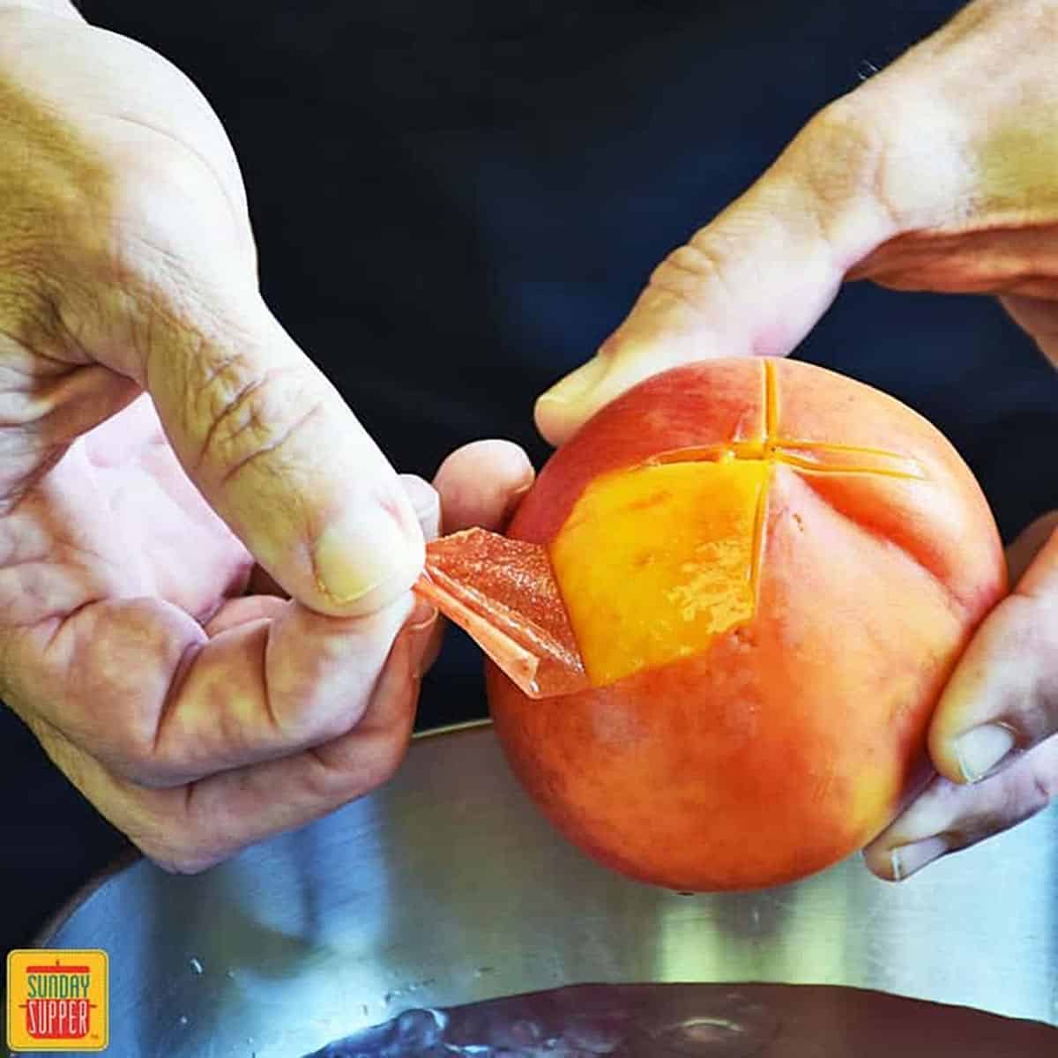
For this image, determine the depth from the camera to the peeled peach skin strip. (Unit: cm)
38.5
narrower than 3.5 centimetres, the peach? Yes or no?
no
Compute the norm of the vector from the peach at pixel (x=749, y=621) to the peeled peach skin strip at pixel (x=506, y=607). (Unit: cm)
3.6
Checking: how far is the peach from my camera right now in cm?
37.2
